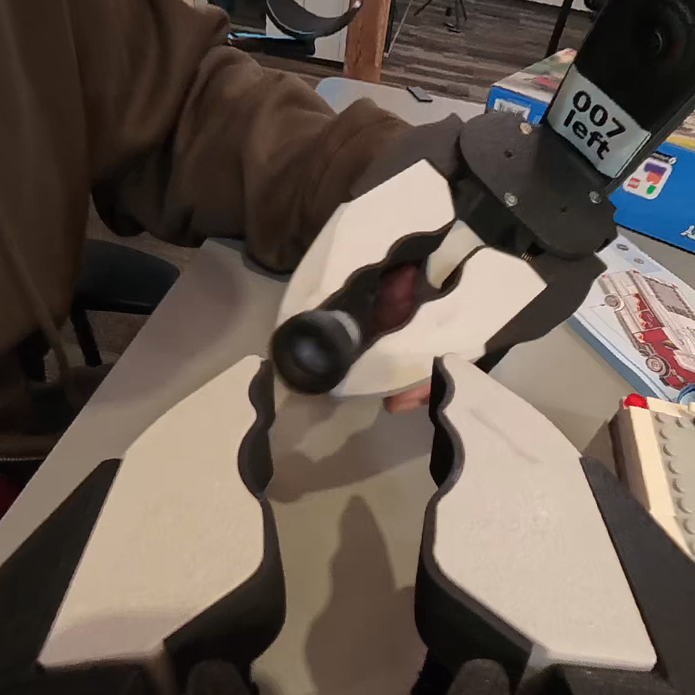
**Assess if point column 92, row 134 is at a larger distance from the camera than point column 187, row 578. Yes or no?**
Yes

**Assess if point column 369, row 16 is at a larger distance from the camera than point column 608, row 237. Yes or no?**
Yes

**Depth ordering question: point column 577, row 426 in front of point column 681, row 442 relative to the camera? Yes or no?**
No

**So how far is point column 187, row 578 from point column 608, row 237? Round it.**
0.21 m

